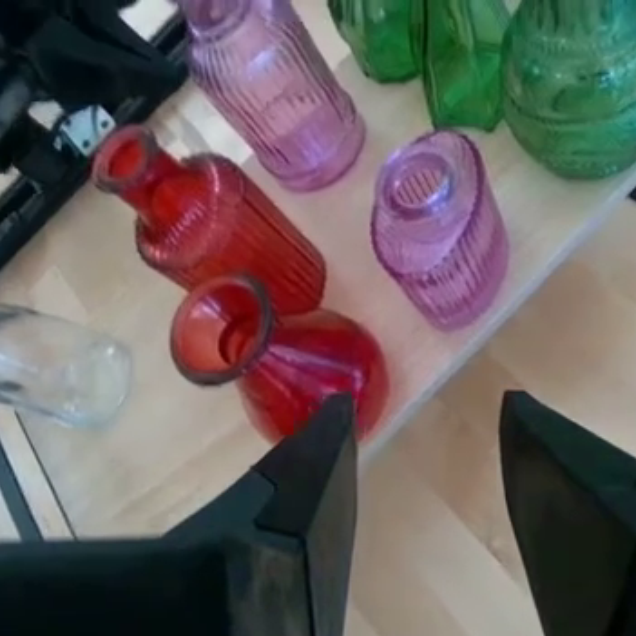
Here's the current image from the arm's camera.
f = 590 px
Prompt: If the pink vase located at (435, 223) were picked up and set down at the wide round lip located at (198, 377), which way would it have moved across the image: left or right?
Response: left

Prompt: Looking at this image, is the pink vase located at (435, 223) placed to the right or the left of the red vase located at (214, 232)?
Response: right

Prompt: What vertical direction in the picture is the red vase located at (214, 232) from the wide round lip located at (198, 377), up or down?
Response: up

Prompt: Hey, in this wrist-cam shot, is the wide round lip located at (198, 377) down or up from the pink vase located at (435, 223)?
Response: down

